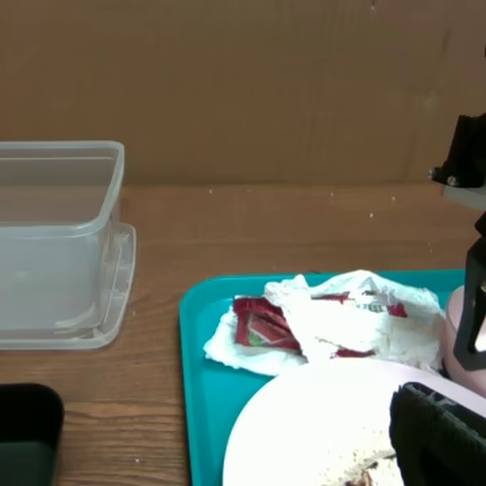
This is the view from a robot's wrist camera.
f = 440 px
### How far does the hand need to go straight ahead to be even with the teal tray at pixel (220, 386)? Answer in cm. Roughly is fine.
The teal tray at pixel (220, 386) is 16 cm ahead.

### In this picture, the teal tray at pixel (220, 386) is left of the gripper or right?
From what I can see, right.

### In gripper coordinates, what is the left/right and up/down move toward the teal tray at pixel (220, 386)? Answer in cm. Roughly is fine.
To center the teal tray at pixel (220, 386) on the tool axis, the gripper moves 3 cm to the right and 15 cm down.

